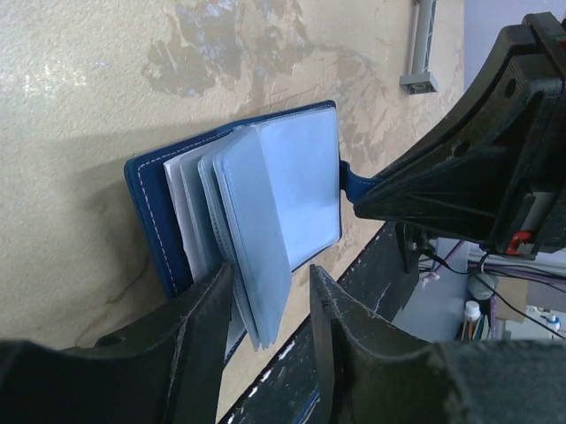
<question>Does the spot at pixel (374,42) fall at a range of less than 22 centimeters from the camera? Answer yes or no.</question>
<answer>no</answer>
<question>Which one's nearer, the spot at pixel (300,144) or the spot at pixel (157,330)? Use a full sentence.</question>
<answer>Weighing the spot at pixel (300,144) against the spot at pixel (157,330) for camera distance, the nearer is the spot at pixel (157,330).</answer>
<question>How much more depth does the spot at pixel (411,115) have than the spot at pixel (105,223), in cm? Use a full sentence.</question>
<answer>From the camera, the spot at pixel (411,115) is more distant than the spot at pixel (105,223) by 26.6 centimeters.</answer>
